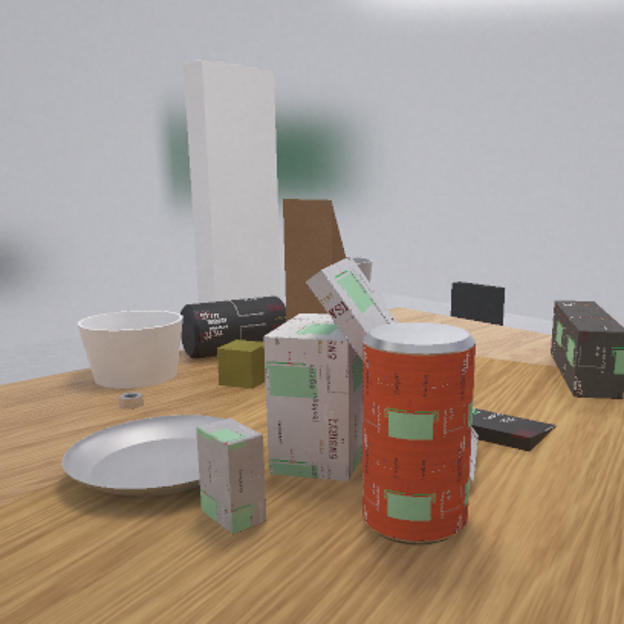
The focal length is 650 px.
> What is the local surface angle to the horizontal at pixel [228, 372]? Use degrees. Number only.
90
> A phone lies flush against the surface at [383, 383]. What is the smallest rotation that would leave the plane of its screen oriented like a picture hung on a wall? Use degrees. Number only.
0
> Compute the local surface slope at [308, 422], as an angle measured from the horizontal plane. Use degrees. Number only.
90
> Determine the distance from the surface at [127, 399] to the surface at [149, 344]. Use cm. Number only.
7.5
